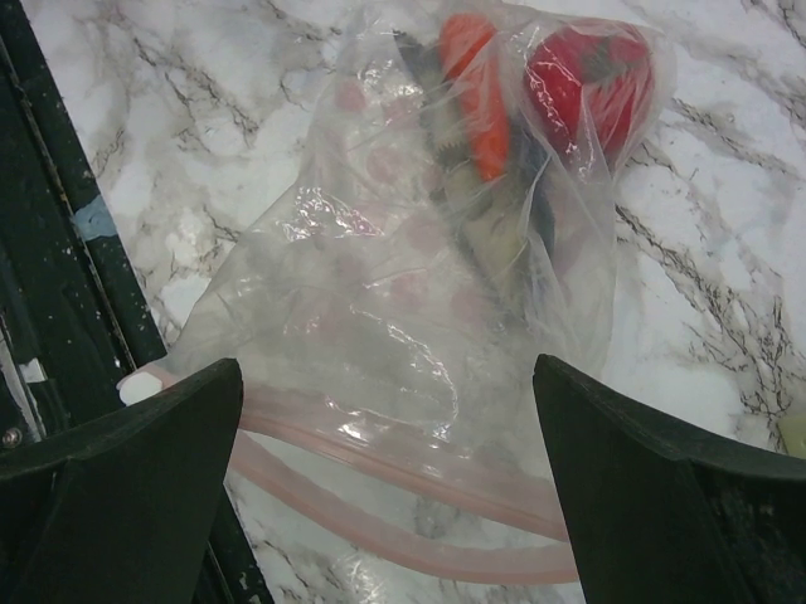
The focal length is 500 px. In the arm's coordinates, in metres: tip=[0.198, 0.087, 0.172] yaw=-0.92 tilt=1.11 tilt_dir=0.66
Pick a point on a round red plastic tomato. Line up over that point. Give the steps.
Round red plastic tomato: pixel (595, 63)
Where the gripper would land: (401, 397)
Offset right in the picture ~ 0.113 m
Offset up in the picture ~ 0.181 m
Picture right, in the arm's axes = (cos(yaw), sin(yaw)) = (cos(-0.92), sin(-0.92)) = (0.606, -0.796)
Picture up, in the arm's axes = (-sin(yaw), cos(yaw)) = (0.796, 0.606)
Move = offset right * picture right + offset up * picture up = 0.113 * (0.606, -0.796) + 0.181 * (0.796, 0.606) = (0.213, 0.020) m
Target = tip + move = (0.198, 0.087) + (0.213, 0.020) = (0.411, 0.107) m
Length of the move = sqrt(0.213**2 + 0.020**2) = 0.214 m
Already lined up (within 0.02 m)? 0.214 >= 0.02, so no
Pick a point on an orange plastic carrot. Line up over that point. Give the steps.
Orange plastic carrot: pixel (466, 32)
Where the gripper would land: (401, 397)
Offset right in the picture ~ 0.044 m
Offset up in the picture ~ 0.229 m
Picture right, in the arm's axes = (cos(yaw), sin(yaw)) = (cos(-0.92), sin(-0.92)) = (0.606, -0.796)
Picture up, in the arm's axes = (-sin(yaw), cos(yaw)) = (0.796, 0.606)
Move = offset right * picture right + offset up * picture up = 0.044 * (0.606, -0.796) + 0.229 * (0.796, 0.606) = (0.209, 0.104) m
Target = tip + move = (0.198, 0.087) + (0.209, 0.104) = (0.407, 0.191) m
Length of the move = sqrt(0.209**2 + 0.104**2) = 0.233 m
Already lined up (within 0.02 m)? 0.233 >= 0.02, so no
